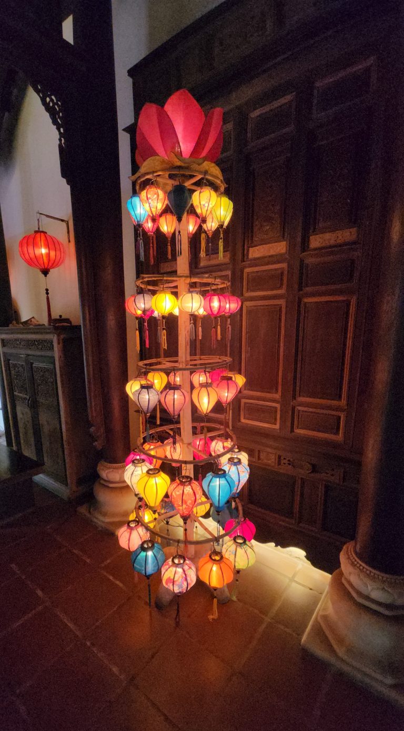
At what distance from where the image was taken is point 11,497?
3.80m

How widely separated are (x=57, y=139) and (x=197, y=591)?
6578 mm

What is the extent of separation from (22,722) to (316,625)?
2.16 metres

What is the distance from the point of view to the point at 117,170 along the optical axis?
3.29 metres

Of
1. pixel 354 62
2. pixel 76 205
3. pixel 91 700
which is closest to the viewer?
pixel 91 700

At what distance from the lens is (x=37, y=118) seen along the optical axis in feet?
15.7

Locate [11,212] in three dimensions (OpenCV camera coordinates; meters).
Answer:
(-3.94, -3.18, 5.79)

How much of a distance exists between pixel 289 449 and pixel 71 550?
2.75 metres

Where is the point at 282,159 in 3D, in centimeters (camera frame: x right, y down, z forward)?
(77, -199, 270)

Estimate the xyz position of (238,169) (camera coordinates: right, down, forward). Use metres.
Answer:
(0.38, -2.07, 2.95)

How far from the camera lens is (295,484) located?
2992 mm

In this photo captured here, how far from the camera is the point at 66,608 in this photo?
99.9 inches

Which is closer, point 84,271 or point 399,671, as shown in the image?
point 399,671

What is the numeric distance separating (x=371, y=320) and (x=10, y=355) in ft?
17.2

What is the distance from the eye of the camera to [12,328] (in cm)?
439

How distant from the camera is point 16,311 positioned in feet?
20.2

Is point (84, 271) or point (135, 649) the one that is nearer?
point (135, 649)

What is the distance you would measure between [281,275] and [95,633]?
3.59 meters

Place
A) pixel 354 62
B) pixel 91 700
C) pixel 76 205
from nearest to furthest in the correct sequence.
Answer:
pixel 91 700 < pixel 354 62 < pixel 76 205

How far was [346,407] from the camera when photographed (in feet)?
8.58

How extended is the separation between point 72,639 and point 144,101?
567 cm

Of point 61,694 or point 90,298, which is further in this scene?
point 90,298

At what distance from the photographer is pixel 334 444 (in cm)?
271
